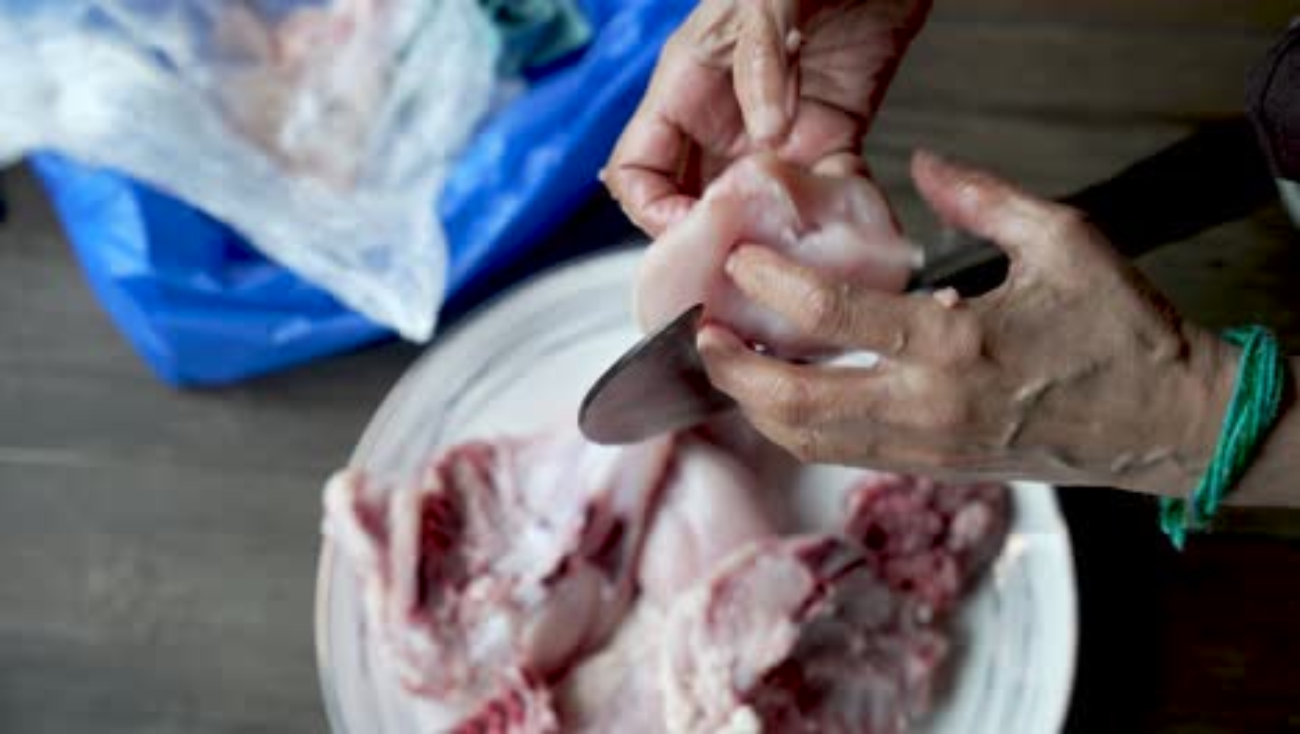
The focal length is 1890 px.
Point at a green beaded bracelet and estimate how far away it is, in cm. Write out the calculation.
Position in the image: (1234, 432)
Opposite edges: (1181, 549), (1273, 337)
Size in the image = √((1273 − 1181)² + (549 − 337)²) = 231 px
Actual size ≈ 7.0 cm
Distance from the camera = focal length × actual size ÷ size in the image = 1890 × 7.0 ÷ 231 = 57.3 cm
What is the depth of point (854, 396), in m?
0.58
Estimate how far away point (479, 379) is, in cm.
79.4
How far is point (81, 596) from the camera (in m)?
0.83
